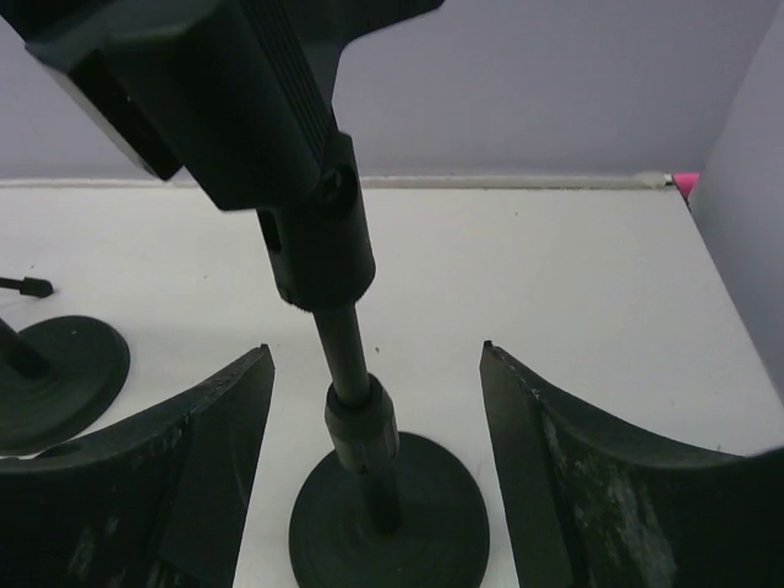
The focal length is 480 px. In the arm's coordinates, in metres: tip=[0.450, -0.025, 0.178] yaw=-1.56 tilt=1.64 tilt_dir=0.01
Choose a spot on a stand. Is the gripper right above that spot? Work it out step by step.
Stand: pixel (359, 423)
Going straight down, the gripper lands at: (375, 360)
Offset right in the picture ≈ -0.007 m
Offset up in the picture ≈ -0.011 m
Picture right, in the arm's axes = (cos(yaw), sin(yaw)) = (cos(-1.56), sin(-1.56)) = (0.011, -1.000)
Picture up, in the arm's axes = (-sin(yaw), cos(yaw)) = (1.000, 0.011)
Move = offset right × picture right + offset up × picture up = -0.007 × (0.011, -1.000) + (-0.011) × (1.000, 0.011) = (-0.011, 0.007) m
New position = tip + move = (0.450, -0.025) + (-0.011, 0.007) = (0.439, -0.018) m
Length of the move = √((-0.011)² + 0.007²) = 0.013 m
Lined up (within 0.02 m)? 0.013 < 0.02, so yes
